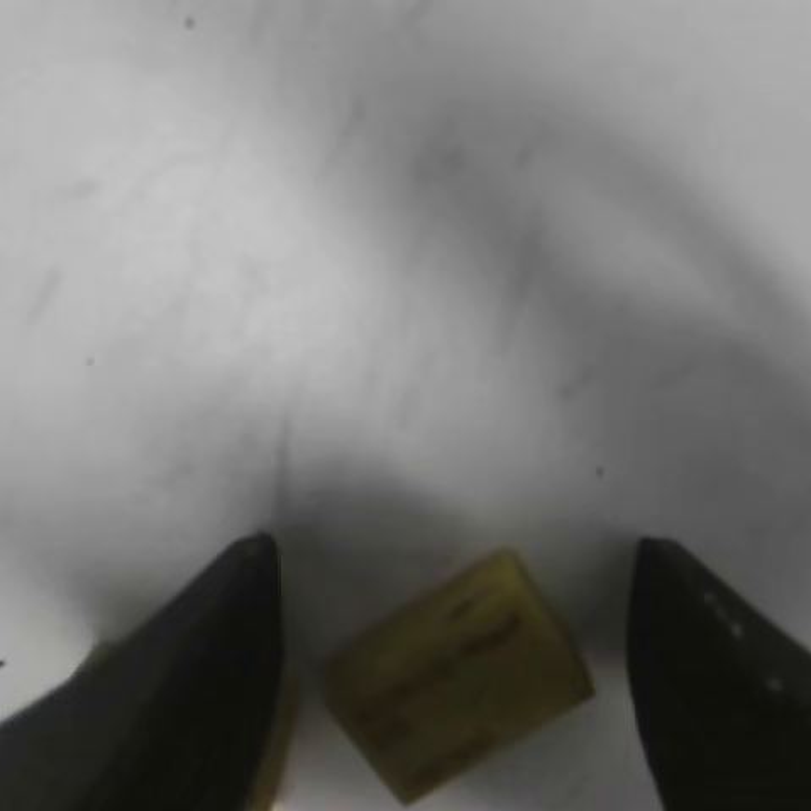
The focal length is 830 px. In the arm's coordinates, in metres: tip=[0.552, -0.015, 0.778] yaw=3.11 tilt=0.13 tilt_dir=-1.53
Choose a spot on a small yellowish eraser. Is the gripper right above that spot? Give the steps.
Small yellowish eraser: pixel (457, 695)
Spot straight below the gripper: (452, 623)
Error right in the image ≈ 0.000 m
Error up in the image ≈ -0.007 m
Image right, in the arm's axes = (cos(yaw), sin(yaw)) = (cos(3.11), sin(3.11)) = (-1.000, 0.032)
Image up, in the arm's axes = (-sin(yaw), cos(yaw)) = (-0.032, -1.000)
Move = error right × image right + error up × image up = 0.000 × (-1.000, 0.032) + (-0.007) × (-0.032, -1.000) = (0.000, 0.007) m
New position = tip + move = (0.552, -0.015) + (0.000, 0.007) = (0.552, -0.008) m
Length of the move = √(0.000² + 0.007²) = 0.007 m
Lined up (within 0.02 m)? 0.007 < 0.02, so yes
